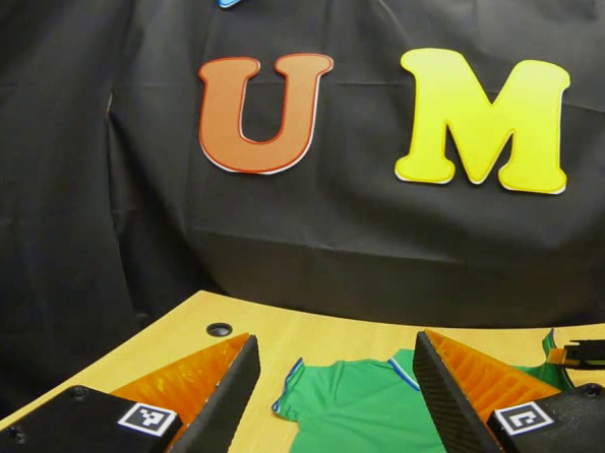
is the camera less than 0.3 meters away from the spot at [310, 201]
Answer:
nope
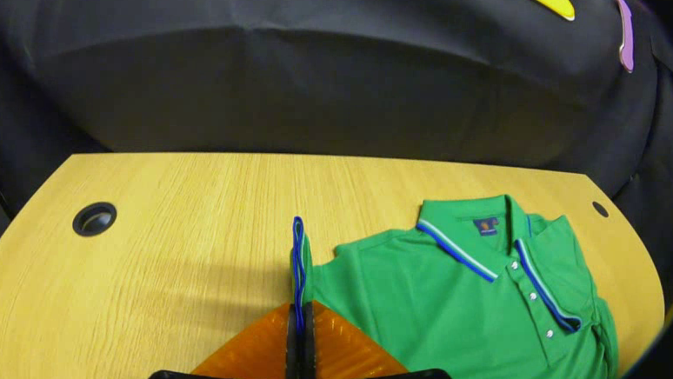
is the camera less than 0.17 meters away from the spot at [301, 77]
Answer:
nope
